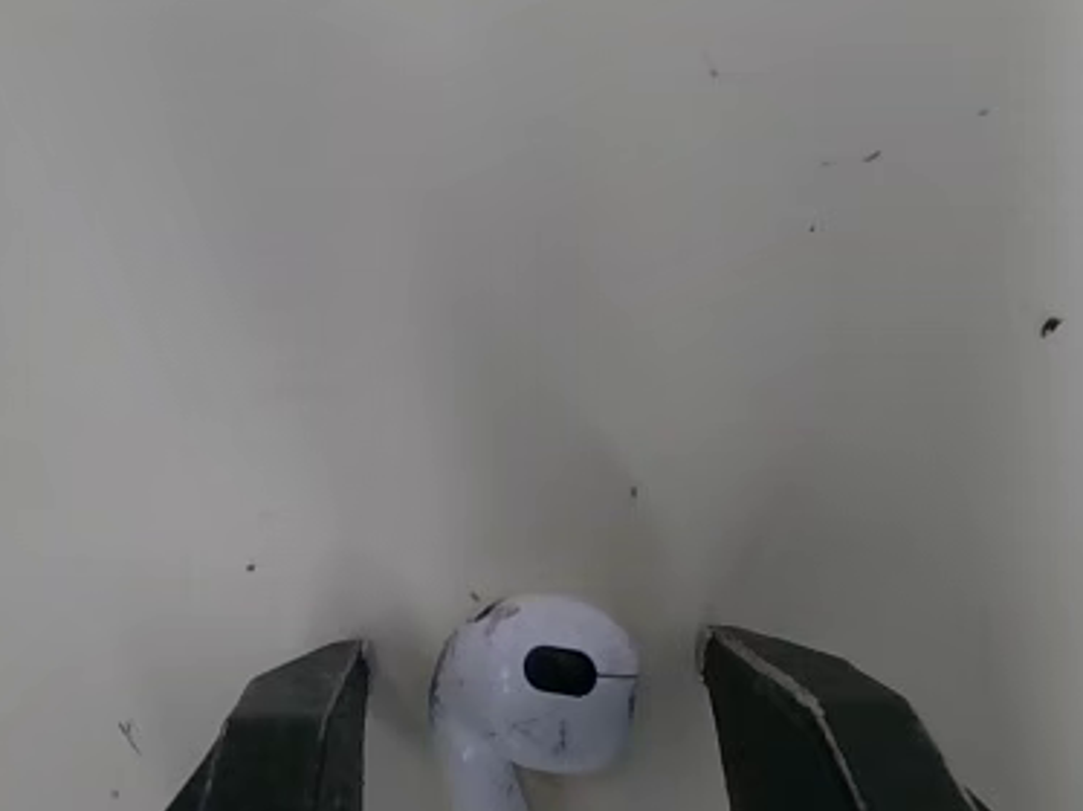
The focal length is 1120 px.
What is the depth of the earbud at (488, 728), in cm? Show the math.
Physical size ≈ 1.5 cm
Endpoints: (429, 697), (578, 775)
Apparent size = √((578 - 429)² + (775 - 697)²) = 168 px
Depth = focal length × physical size / apparent size = 1120 × 1.5 / 168 = 10.0 cm
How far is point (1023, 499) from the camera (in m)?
0.100
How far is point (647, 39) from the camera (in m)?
0.091
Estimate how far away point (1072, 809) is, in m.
0.107
